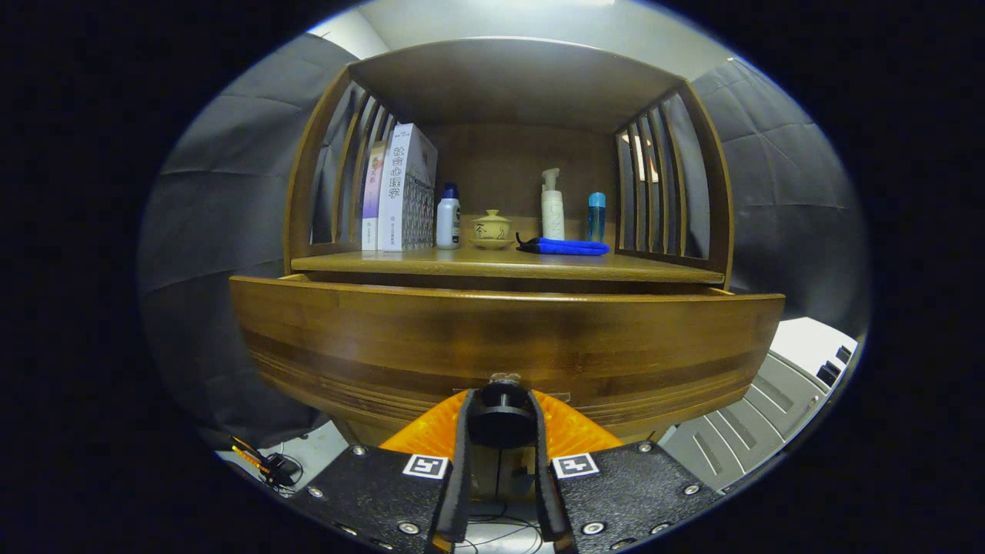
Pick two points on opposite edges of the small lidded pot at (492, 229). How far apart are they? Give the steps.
True span: about 6.2 cm
Edge pixels: (472, 230), (510, 230)
Span in the image = 510 - 472 = 38 px
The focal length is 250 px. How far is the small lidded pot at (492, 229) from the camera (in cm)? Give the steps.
Depth = focal length * true span / span in the image = 250 * 6.2 / 38 = 40.8 cm
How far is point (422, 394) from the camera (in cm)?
14.6
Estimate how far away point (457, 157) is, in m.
0.482
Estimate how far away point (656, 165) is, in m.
0.341
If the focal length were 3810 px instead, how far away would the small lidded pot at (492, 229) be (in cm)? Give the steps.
Depth = focal length * true span / span in the image = 3810 * 6.2 / 38 = 621.6 cm
